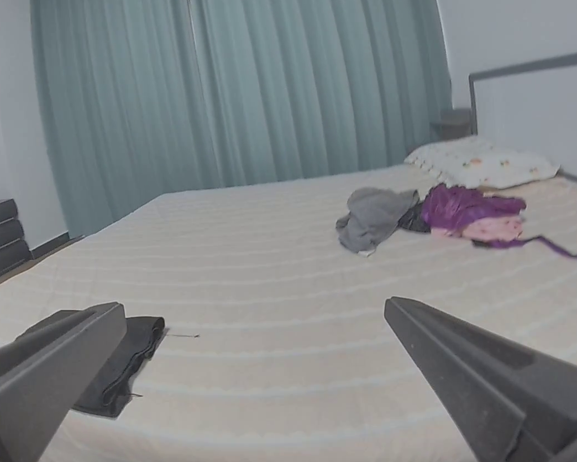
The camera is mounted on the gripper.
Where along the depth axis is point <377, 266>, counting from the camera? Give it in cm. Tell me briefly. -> Looking through the camera, point <377, 266> is about 67.1 centimeters away.
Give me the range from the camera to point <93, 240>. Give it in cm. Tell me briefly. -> The z-distance from the camera to point <93, 240> is 104.5 centimeters.
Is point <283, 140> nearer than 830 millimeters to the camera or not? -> no
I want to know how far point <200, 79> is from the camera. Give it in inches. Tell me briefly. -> The depth of point <200, 79> is 66.8 inches.
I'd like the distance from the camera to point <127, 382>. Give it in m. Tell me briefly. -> The camera is separated from point <127, 382> by 0.407 meters.
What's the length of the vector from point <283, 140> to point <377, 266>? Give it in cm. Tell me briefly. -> Point <377, 266> lies at a distance from point <283, 140> of about 136.9 centimeters.
